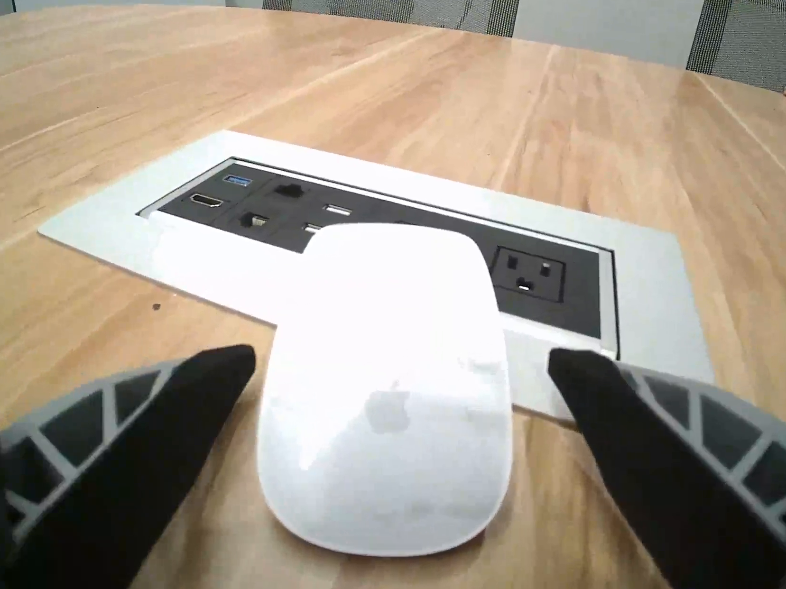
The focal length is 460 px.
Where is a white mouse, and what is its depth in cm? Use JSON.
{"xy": [383, 444], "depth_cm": 9.4}
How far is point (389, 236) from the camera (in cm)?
14.4
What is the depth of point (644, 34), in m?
1.988
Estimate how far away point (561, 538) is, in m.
0.092
